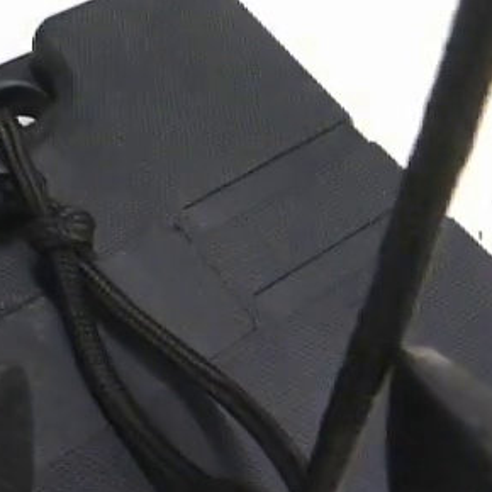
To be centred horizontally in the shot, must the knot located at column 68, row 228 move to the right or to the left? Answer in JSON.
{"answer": "right"}

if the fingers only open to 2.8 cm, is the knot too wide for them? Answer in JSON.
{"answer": false}

